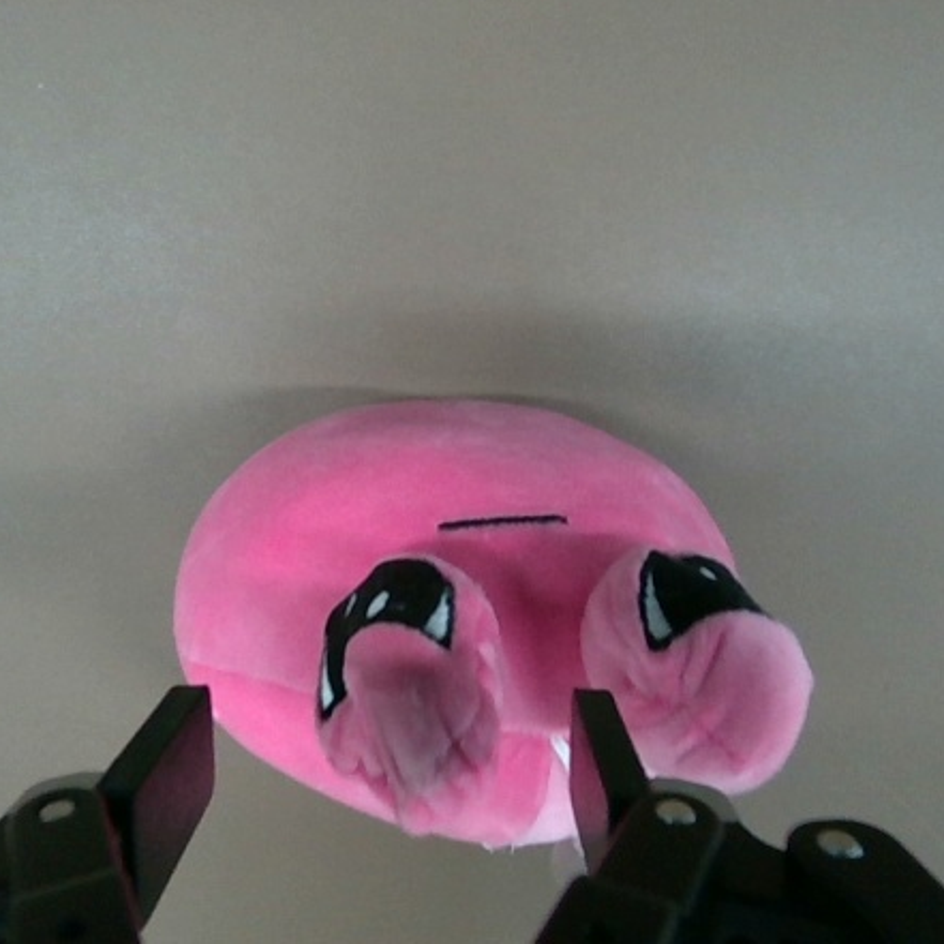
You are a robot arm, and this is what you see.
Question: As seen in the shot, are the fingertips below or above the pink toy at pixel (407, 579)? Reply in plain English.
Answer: In the shot, the fingertips are below the pink toy at pixel (407, 579).

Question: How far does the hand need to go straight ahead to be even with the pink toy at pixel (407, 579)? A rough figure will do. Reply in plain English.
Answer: In the pointing direction, the distance still to close between the jaws and the pink toy is 0.03m.

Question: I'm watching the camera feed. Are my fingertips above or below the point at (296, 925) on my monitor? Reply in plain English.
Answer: The fingertips appear above the point at (296, 925) in the frame.

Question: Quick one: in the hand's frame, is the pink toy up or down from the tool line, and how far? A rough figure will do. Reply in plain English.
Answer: The end-effector-frame vertical offset from the gripper line to the pink toy comes out to 0.03m up.

